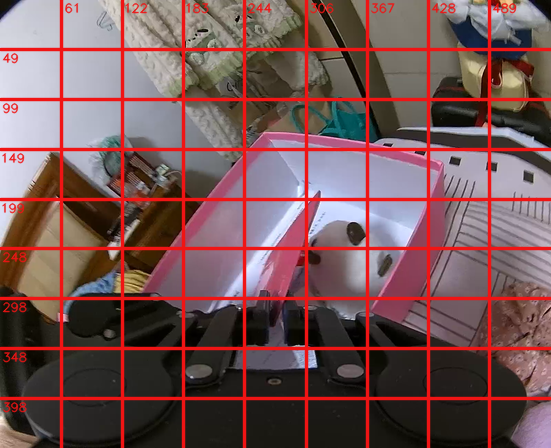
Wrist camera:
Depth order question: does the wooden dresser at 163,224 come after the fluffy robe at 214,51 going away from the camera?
Yep.
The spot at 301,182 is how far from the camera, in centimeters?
34.1 centimeters.
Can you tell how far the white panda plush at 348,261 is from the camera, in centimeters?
19.7 centimeters.
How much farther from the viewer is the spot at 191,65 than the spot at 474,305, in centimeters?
48.1 centimeters.
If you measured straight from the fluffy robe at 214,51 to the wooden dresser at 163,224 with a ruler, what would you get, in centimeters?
74.8 centimeters.
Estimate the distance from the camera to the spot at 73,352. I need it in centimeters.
13.3 centimeters.
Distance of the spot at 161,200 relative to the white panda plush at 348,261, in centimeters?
101.5 centimeters.
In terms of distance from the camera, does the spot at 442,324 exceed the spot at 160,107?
Nope.
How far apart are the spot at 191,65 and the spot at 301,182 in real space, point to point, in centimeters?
65.0 centimeters.
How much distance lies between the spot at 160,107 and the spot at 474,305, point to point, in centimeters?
150.1 centimeters.
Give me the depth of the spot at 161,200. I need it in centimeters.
103.3 centimeters.
